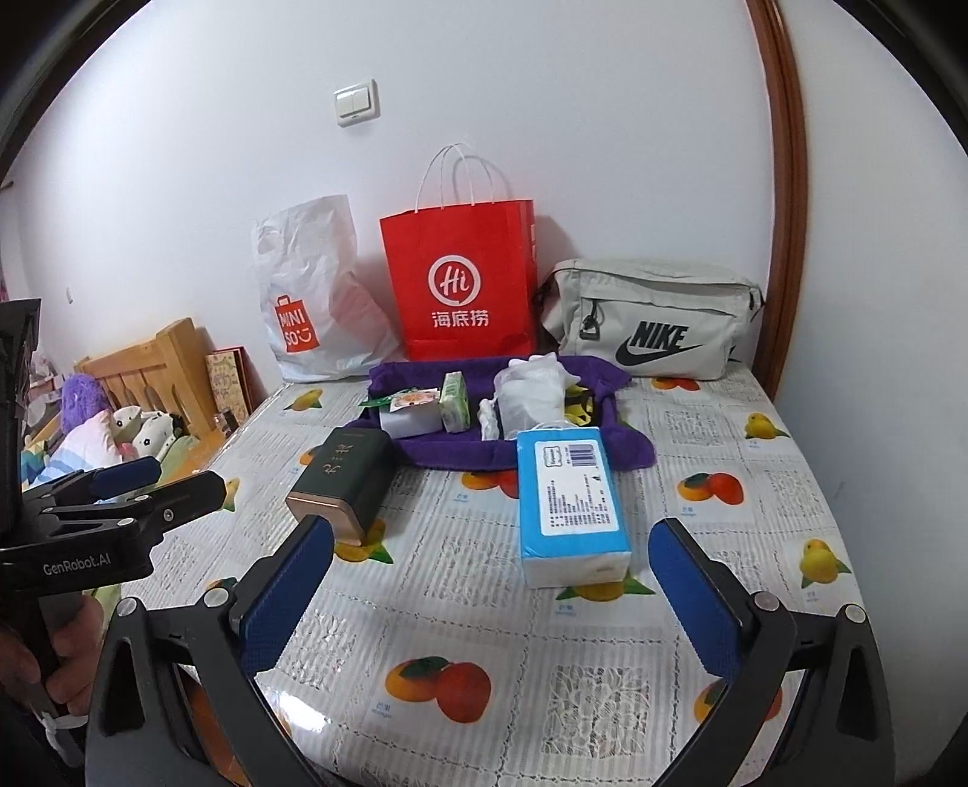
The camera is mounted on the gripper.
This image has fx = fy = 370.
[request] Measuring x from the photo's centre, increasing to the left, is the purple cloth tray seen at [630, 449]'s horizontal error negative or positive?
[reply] negative
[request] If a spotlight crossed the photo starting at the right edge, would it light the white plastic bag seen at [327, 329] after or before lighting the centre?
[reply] after
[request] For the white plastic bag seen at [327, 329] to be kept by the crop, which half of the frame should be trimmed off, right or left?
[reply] right
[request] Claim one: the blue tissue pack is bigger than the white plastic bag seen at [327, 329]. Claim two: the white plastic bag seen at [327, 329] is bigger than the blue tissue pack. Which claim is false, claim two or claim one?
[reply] claim one
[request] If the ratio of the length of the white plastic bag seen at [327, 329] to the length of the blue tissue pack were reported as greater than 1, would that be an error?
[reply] no
